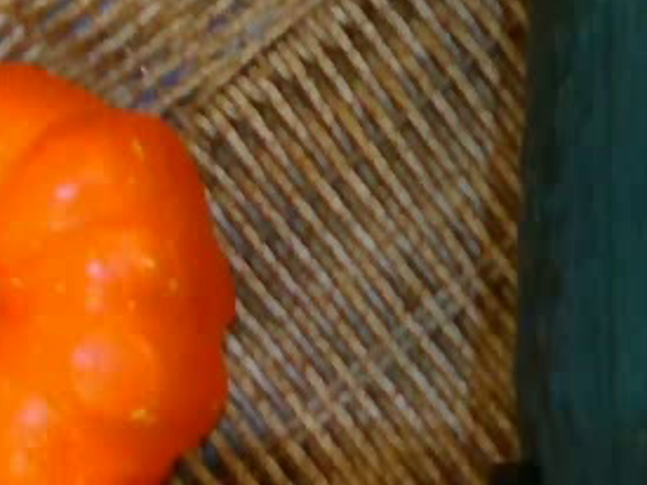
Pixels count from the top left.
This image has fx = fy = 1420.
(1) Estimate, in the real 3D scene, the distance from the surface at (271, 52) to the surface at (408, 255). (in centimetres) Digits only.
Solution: 4.8
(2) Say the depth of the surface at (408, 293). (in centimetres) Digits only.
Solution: 25.9
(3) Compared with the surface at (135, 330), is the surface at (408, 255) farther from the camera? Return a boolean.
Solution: True
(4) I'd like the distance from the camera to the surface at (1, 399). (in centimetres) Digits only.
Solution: 21.9
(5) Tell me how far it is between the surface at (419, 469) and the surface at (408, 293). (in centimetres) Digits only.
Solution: 3.2
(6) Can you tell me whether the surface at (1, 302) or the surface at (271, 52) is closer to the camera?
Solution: surface at (1, 302)
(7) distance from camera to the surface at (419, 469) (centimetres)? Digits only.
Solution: 25.2
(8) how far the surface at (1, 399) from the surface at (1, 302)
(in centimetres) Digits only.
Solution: 1.5
